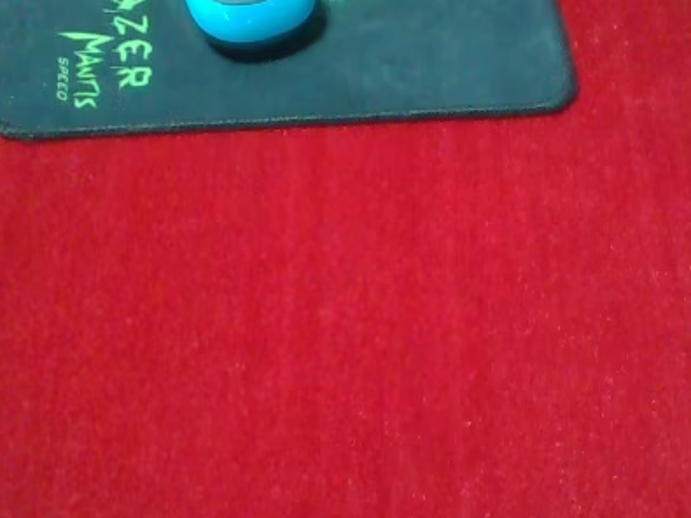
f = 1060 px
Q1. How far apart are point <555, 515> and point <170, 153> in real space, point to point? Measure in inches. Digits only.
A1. 8.0

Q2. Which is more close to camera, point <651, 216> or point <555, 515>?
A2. point <555, 515>

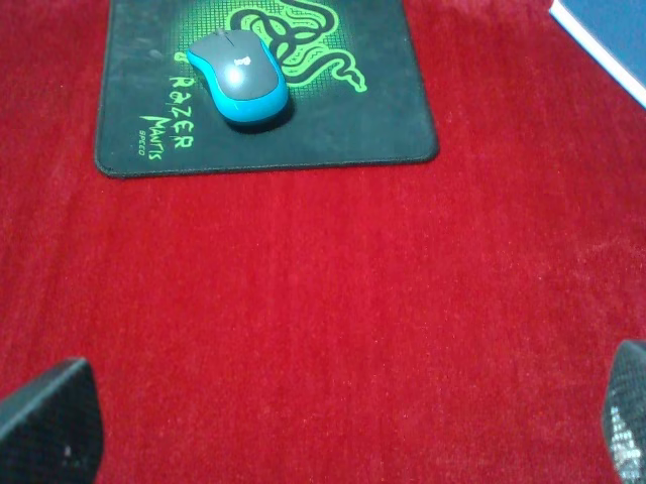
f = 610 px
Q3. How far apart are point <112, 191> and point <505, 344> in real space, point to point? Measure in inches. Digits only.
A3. 10.8

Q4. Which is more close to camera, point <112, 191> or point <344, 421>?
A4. point <344, 421>

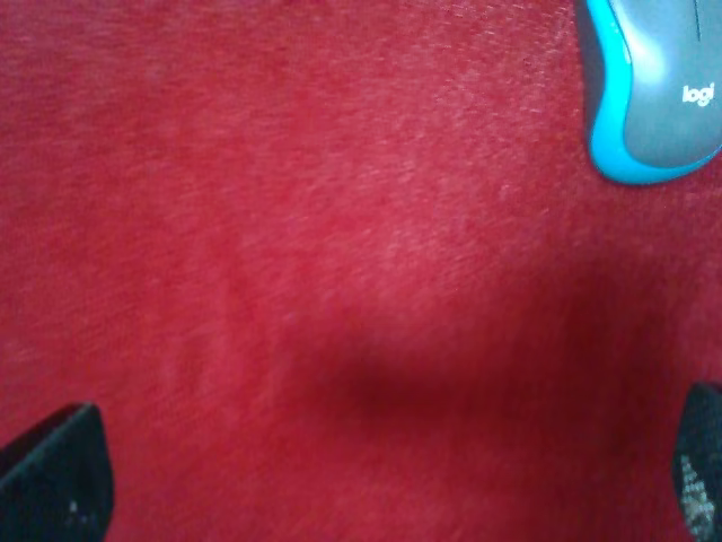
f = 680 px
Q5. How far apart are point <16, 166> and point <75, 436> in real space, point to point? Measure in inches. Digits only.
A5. 6.1

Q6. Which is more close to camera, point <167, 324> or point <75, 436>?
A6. point <75, 436>

